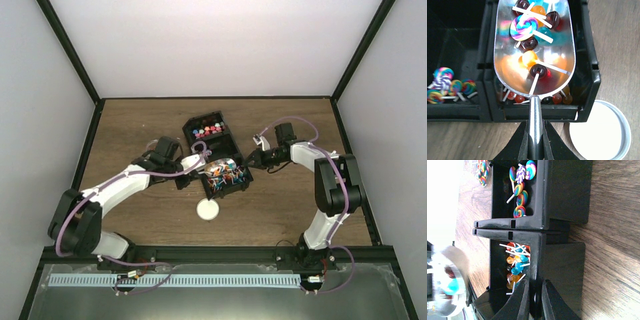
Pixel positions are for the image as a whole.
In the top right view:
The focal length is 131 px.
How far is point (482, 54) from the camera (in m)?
0.142
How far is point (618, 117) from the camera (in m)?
0.198
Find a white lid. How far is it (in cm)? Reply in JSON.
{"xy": [600, 129], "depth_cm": 19.2}
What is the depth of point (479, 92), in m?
0.139
